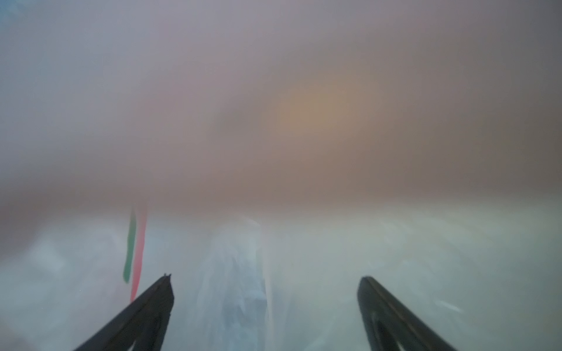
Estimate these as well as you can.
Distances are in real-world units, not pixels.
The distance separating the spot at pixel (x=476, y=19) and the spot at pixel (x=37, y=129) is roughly 59.7 cm.
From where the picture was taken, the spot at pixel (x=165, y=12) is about 27.3 cm away.
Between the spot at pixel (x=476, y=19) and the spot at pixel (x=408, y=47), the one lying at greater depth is the spot at pixel (x=408, y=47).
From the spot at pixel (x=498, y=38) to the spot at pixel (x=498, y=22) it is 0.7 cm.
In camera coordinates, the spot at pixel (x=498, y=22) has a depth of 10.0 cm.
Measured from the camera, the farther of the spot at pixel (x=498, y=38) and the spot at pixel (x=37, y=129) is the spot at pixel (x=37, y=129).
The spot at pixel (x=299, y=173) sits 20.5 cm from the camera.
